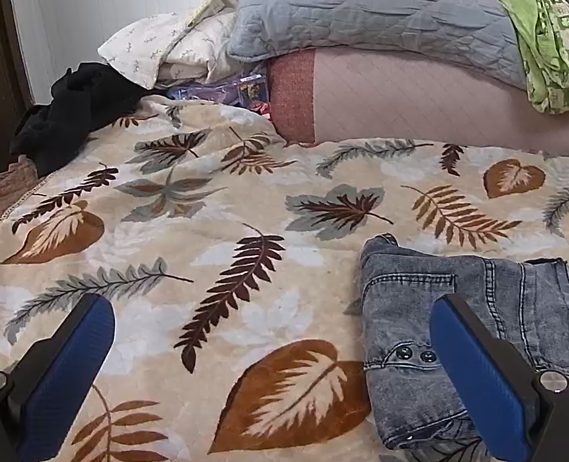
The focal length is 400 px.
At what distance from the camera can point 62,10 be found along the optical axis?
0.986 metres

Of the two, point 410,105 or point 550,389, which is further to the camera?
point 410,105

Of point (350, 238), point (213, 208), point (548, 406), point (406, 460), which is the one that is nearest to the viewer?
point (548, 406)

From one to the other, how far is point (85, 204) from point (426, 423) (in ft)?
1.695

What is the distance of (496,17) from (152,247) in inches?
28.45

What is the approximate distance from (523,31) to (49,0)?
132.1cm

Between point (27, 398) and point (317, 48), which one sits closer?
point (27, 398)

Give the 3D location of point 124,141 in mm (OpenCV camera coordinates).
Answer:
(-326, -178, 754)

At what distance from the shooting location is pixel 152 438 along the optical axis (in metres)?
0.303

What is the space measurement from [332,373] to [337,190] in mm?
327

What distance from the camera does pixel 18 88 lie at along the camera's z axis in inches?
40.72

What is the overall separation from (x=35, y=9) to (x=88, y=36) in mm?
247

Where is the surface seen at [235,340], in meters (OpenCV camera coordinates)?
(-0.049, 0.113, 0.400)

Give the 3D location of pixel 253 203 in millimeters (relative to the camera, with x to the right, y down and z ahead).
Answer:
(-46, -41, 600)

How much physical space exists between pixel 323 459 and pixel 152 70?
76.2 cm

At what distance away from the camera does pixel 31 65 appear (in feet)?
3.442

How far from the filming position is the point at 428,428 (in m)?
0.265

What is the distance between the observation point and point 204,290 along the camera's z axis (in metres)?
0.457

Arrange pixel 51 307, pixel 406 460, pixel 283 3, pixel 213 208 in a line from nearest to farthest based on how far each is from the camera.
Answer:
pixel 406 460 < pixel 51 307 < pixel 213 208 < pixel 283 3

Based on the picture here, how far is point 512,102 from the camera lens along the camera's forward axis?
26.65 inches

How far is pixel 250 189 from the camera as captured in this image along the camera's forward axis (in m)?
0.630

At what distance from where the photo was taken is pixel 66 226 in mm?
508

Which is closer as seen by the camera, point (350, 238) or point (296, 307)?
point (296, 307)
